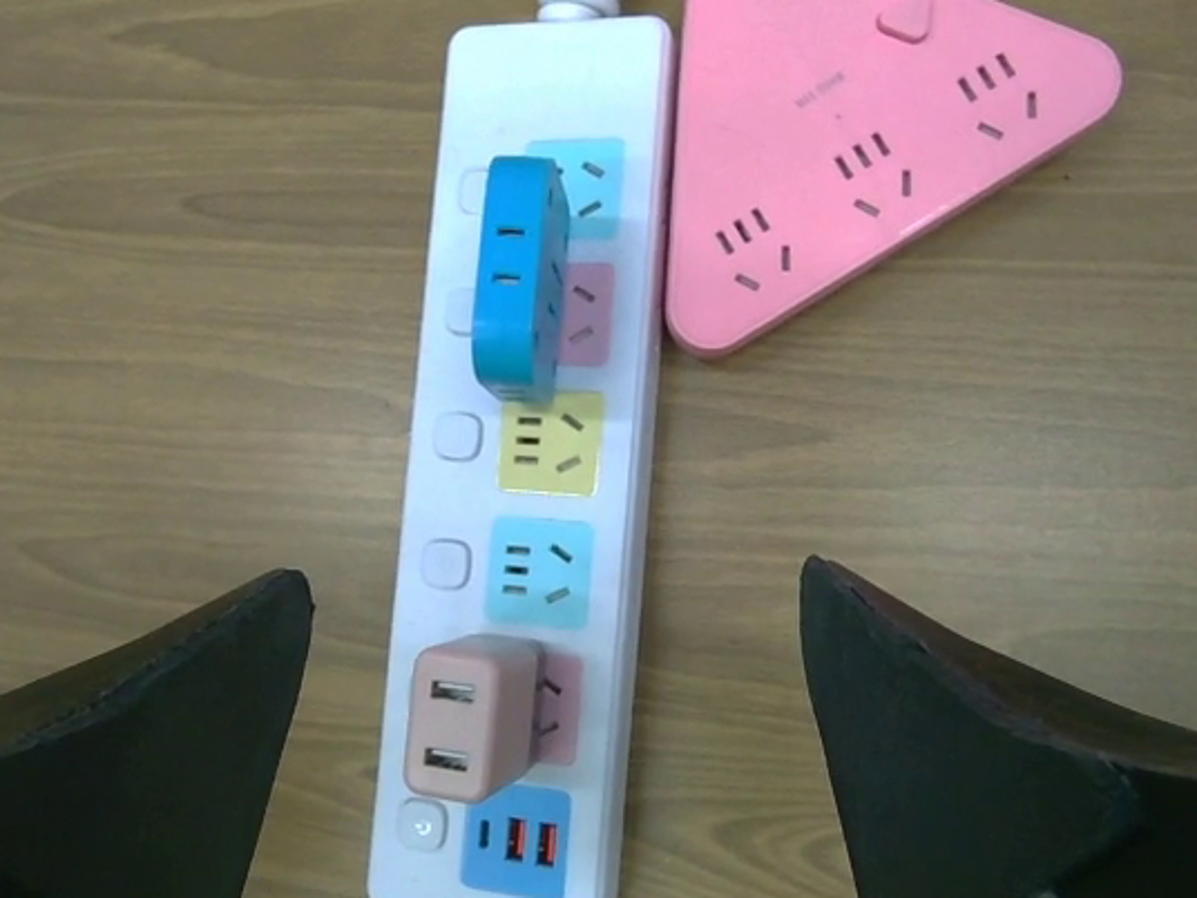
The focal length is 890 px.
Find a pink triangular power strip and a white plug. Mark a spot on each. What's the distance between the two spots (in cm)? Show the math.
Pink triangular power strip: pixel (858, 94), depth ≈ 26.1 cm
White plug: pixel (525, 497), depth ≈ 27.9 cm
Gap across the image ≈ 15.7 cm
Depth gap = 27.9 - 26.1 = 1.8 cm
Distance = √(gap across the image² + depth gap²) = √(15.7² + 1.8²) = 15.8 cm
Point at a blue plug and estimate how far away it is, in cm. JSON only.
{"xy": [525, 206], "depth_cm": 23.1}
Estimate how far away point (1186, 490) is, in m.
0.264
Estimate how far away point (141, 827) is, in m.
0.095
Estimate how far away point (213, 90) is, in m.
0.355
